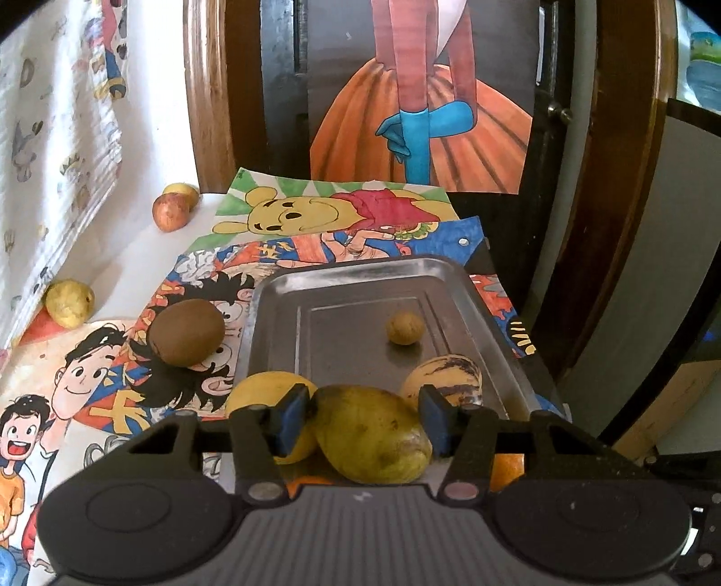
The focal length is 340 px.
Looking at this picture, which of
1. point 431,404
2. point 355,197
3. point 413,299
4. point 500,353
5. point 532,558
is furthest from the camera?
point 355,197

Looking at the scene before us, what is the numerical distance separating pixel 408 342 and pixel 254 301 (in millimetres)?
144

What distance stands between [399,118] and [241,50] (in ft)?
1.315

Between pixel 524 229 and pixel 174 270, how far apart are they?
3.201 feet

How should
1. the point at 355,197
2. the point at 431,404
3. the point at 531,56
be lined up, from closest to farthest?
the point at 431,404, the point at 355,197, the point at 531,56

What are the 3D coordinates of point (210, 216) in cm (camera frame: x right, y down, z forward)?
(-24.8, -15.7, 48.9)

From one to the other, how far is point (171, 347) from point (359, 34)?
0.740m

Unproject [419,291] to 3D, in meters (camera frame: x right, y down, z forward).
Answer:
(0.054, -0.020, 0.314)

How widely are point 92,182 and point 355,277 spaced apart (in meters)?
0.360

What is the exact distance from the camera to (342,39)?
559mm

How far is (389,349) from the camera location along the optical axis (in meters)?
0.264

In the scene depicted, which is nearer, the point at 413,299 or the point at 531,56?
the point at 413,299

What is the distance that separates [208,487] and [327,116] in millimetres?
791

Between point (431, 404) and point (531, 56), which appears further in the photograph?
point (531, 56)

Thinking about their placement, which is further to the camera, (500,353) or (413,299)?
(413,299)

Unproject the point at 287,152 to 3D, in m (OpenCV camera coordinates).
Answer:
(-0.180, -0.381, 0.719)

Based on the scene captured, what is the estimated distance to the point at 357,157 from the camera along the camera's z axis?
2.466 ft

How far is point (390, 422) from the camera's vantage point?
5.66 inches

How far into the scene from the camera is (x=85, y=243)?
0.324 metres

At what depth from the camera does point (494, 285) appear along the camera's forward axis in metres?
0.323

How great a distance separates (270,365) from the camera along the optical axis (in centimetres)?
25.0

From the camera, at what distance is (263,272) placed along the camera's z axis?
0.353 metres

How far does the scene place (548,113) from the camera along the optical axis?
713mm
